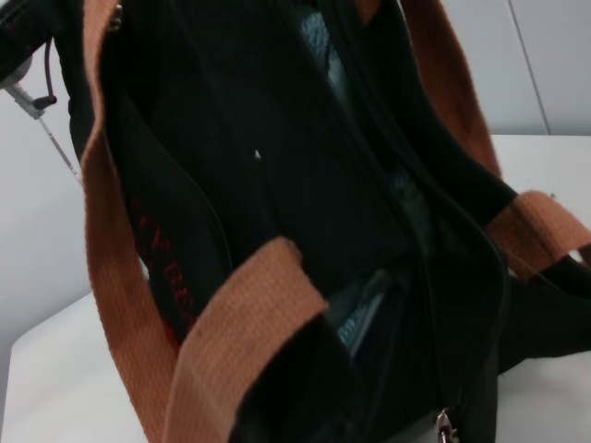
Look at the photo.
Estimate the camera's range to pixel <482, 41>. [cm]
Roughly 63 cm

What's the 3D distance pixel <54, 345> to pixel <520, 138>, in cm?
Roughly 69 cm

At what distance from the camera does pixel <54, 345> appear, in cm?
Roughly 82 cm

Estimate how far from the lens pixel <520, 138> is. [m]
Roughly 0.66 m

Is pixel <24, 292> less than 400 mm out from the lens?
No

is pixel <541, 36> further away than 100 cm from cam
No

